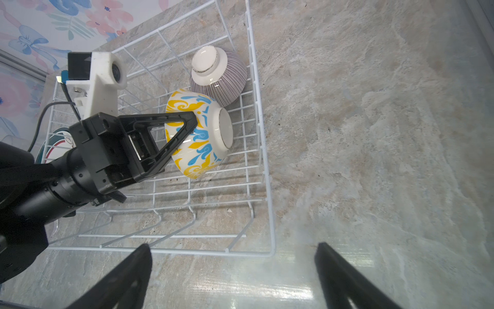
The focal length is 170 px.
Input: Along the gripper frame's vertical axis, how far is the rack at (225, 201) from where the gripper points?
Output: down: 11.9cm
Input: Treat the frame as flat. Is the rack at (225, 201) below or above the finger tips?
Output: above
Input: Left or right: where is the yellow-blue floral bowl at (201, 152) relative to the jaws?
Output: left
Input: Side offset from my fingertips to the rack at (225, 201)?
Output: left: 1.2cm
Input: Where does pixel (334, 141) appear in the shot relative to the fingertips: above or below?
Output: above
